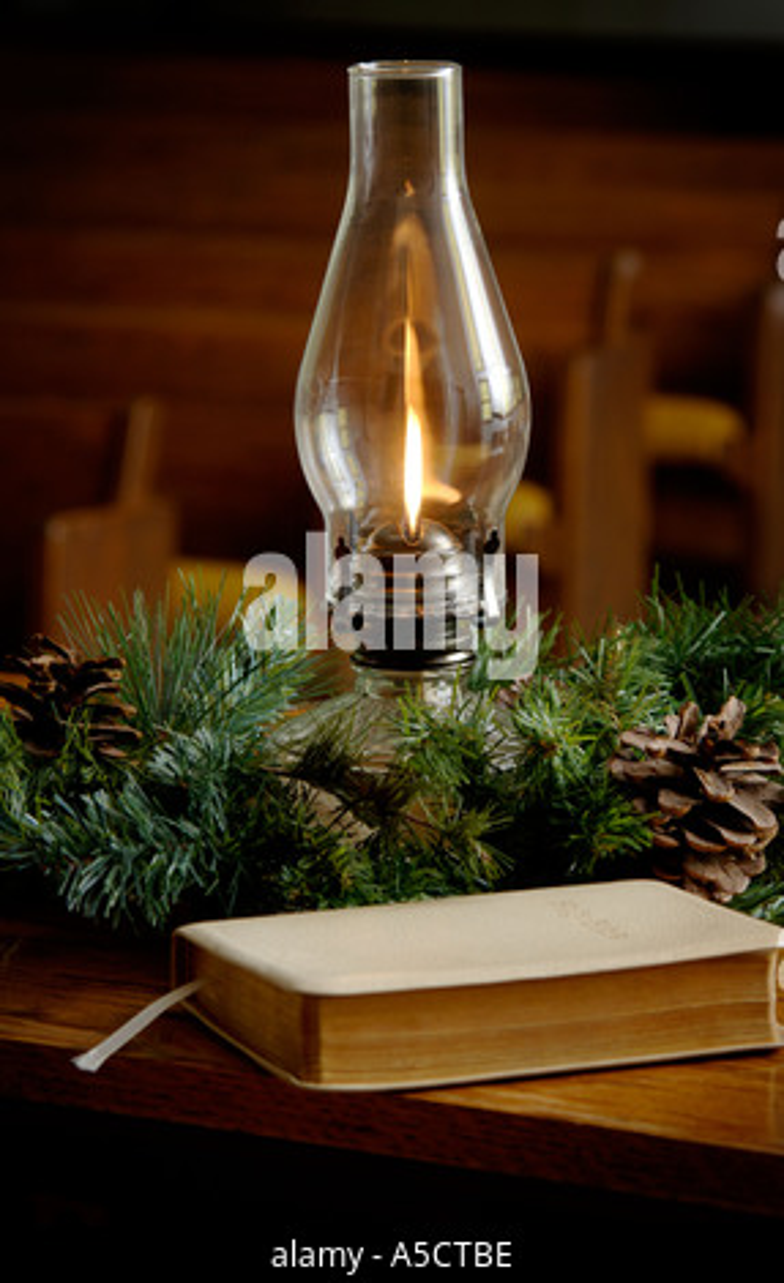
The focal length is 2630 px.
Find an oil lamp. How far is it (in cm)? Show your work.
Location: (411, 391)
Opposite edges: (405, 64), (422, 686)
Size in the image = sqrt((422 - 405)^2 + (686 - 64)^2) = 622 px
Physical size ≈ 26.2 cm
Distance from the camera = focal length * physical size / size in the image = 2630 * 26.2 / 622 = 110.8 cm
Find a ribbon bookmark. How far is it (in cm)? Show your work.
Location: (132, 1027)
Opposite edges: (77, 1068), (200, 981)
Size in the image = sqrt((200 - 77)^2 + (1068 - 981)^2) = 151 px
Physical size ≈ 5.2 cm
Distance from the camera = focal length * physical size / size in the image = 2630 * 5.2 / 151 = 90.6 cm
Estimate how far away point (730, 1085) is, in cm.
89.3
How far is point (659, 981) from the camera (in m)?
0.900
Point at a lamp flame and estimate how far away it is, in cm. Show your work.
Location: (411, 435)
Opposite edges: (408, 320), (413, 541)
Size in the image = sqrt((413 - 408)^2 + (541 - 320)^2) = 221 px
Physical size ≈ 9.4 cm
Distance from the camera = focal length * physical size / size in the image = 2630 * 9.4 / 221 = 111.9 cm
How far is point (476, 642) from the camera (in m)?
1.074
